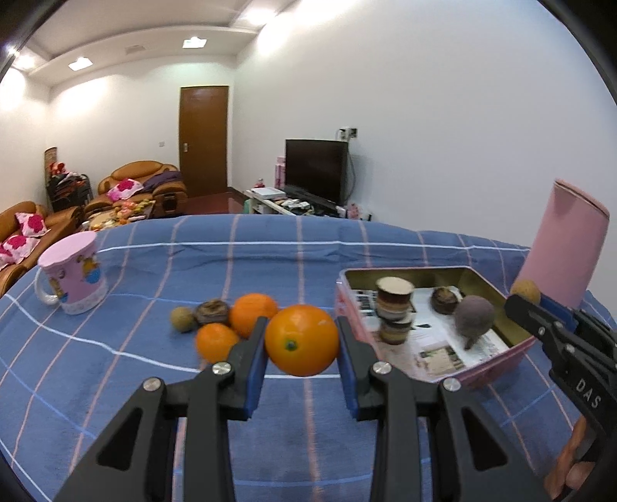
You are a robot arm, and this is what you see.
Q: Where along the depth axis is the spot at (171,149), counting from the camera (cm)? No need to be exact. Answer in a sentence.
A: Measured from the camera, the spot at (171,149) is 323 centimeters away.
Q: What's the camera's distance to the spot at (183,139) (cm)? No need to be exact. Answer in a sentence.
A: Along the camera's viewing axis, the spot at (183,139) is 328 centimeters out.
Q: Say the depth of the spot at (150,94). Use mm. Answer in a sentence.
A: Seen from the camera, the spot at (150,94) lies at a depth of 2547 millimeters.
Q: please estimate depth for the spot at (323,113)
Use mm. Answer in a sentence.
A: The spot at (323,113) lies at roughly 1659 millimeters from the camera.
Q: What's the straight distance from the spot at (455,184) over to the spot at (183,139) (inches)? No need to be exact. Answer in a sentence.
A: The direct distance between the spot at (455,184) and the spot at (183,139) works out to 158 inches.
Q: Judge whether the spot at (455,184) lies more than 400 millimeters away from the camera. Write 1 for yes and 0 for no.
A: 1
